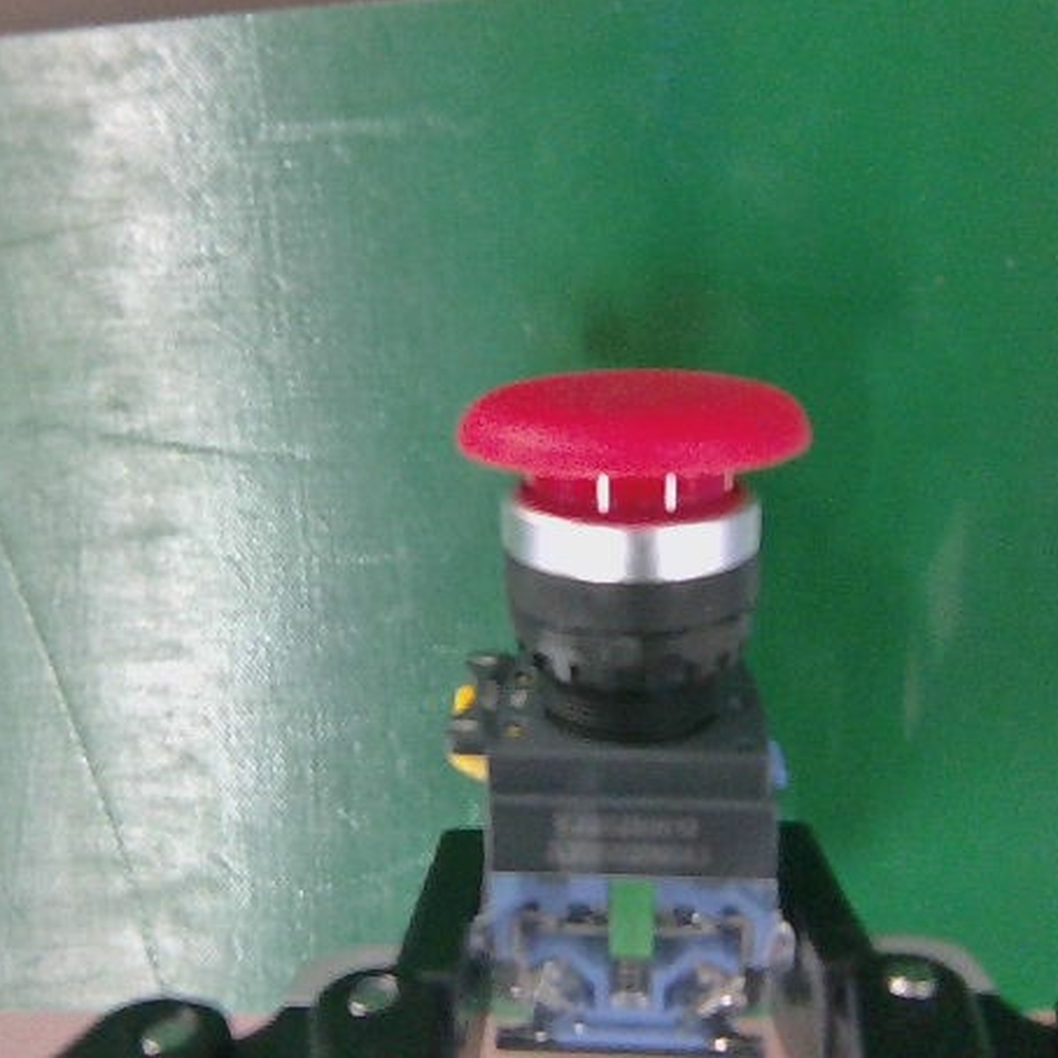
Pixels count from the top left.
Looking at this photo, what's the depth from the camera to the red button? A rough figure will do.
4 inches
